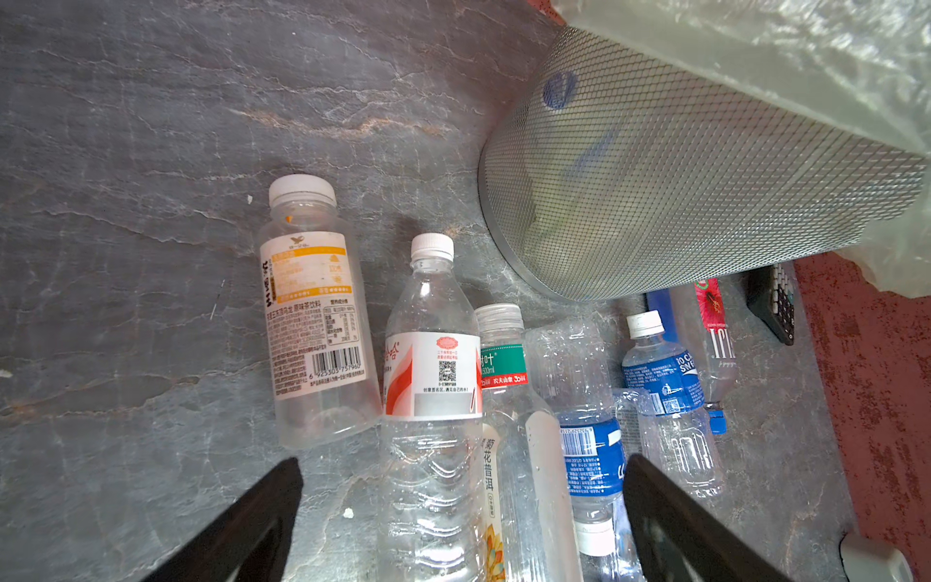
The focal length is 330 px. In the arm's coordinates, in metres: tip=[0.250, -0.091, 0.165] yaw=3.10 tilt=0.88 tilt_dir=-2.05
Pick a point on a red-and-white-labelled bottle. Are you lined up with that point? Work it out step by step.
Red-and-white-labelled bottle: pixel (434, 383)
Where the gripper would land if it went straight down: (361, 431)
Error right in the picture ≈ 0.029 m
Error up in the picture ≈ 0.028 m
Picture right, in the arm's axes = (cos(yaw), sin(yaw)) = (cos(3.10), sin(3.10)) = (-0.999, 0.042)
Picture up, in the arm's axes = (-sin(yaw), cos(yaw)) = (-0.042, -0.999)
Move = error right * picture right + error up * picture up = 0.029 * (-0.999, 0.042) + 0.028 * (-0.042, -0.999) = (-0.030, -0.027) m
New position = tip + move = (0.250, -0.091) + (-0.030, -0.027) = (0.220, -0.118) m
Length of the move = sqrt((-0.030)^2 + (-0.027)^2) = 0.040 m
Lined up (within 0.02 m)? 0.040 >= 0.02, so no
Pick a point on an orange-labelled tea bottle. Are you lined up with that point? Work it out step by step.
Orange-labelled tea bottle: pixel (313, 311)
Where the gripper would land if it went straight down: (361, 431)
Error right in the picture ≈ -0.042 m
Error up in the picture ≈ 0.062 m
Picture right, in the arm's axes = (cos(yaw), sin(yaw)) = (cos(3.10), sin(3.10)) = (-0.999, 0.042)
Picture up, in the arm's axes = (-sin(yaw), cos(yaw)) = (-0.042, -0.999)
Move = error right * picture right + error up * picture up = -0.042 * (-0.999, 0.042) + 0.062 * (-0.042, -0.999) = (0.039, -0.064) m
New position = tip + move = (0.250, -0.091) + (0.039, -0.064) = (0.289, -0.155) m
Length of the move = sqrt(0.039^2 + (-0.064)^2) = 0.075 m
Lined up (within 0.02 m)? 0.075 >= 0.02, so no
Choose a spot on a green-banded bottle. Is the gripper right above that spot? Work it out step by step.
Green-banded bottle: pixel (501, 363)
Where the gripper would land if it went straight down: (361, 431)
Error right in the picture ≈ 0.088 m
Error up in the picture ≈ 0.043 m
Picture right, in the arm's axes = (cos(yaw), sin(yaw)) = (cos(3.10), sin(3.10)) = (-0.999, 0.042)
Picture up, in the arm's axes = (-sin(yaw), cos(yaw)) = (-0.042, -0.999)
Move = error right * picture right + error up * picture up = 0.088 * (-0.999, 0.042) + 0.043 * (-0.042, -0.999) = (-0.090, -0.039) m
New position = tip + move = (0.250, -0.091) + (-0.090, -0.039) = (0.160, -0.130) m
Length of the move = sqrt((-0.090)^2 + (-0.039)^2) = 0.098 m
Lined up (within 0.02 m)? 0.098 >= 0.02, so no
